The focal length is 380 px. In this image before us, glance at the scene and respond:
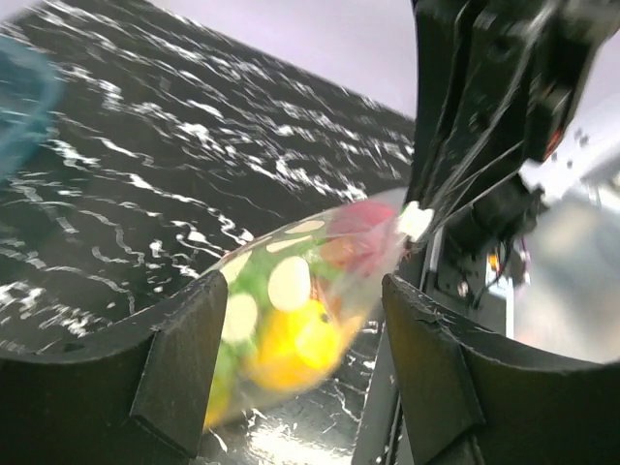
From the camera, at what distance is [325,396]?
1.300 feet

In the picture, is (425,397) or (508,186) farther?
(508,186)

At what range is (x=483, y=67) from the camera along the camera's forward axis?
150mm

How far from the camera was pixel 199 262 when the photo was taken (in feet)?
1.456

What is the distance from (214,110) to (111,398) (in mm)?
587

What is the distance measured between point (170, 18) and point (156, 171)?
38.3cm

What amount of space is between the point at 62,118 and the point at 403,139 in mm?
529

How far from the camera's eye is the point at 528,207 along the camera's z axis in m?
0.432

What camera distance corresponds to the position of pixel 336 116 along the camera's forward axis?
2.167 feet

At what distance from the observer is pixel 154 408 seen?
0.263 feet

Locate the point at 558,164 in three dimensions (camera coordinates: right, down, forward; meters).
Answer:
(0.279, -0.081, 0.422)

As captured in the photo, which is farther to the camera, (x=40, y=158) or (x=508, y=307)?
(x=508, y=307)

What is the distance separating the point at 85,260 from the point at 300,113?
1.310 feet

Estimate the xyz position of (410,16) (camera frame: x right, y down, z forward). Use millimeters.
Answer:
(168, -372, 635)

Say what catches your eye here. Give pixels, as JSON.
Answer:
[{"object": "bag", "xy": [300, 310]}]

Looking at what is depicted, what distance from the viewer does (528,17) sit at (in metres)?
0.132

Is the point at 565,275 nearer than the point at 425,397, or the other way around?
the point at 425,397

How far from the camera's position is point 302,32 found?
27.84 inches
